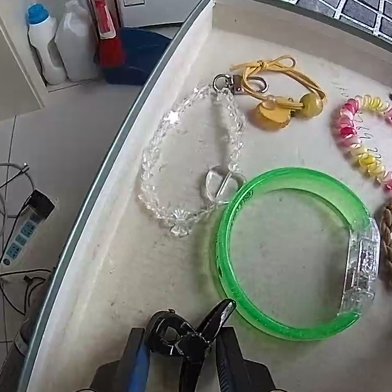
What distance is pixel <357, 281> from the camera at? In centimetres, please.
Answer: 13.3cm.
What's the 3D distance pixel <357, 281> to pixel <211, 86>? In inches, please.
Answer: 5.2in.
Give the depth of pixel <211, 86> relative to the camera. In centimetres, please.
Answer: 18.2cm.
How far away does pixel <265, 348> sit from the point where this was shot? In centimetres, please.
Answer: 12.3cm.
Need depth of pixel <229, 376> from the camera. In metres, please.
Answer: 0.085m.
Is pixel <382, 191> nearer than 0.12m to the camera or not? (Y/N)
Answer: N.
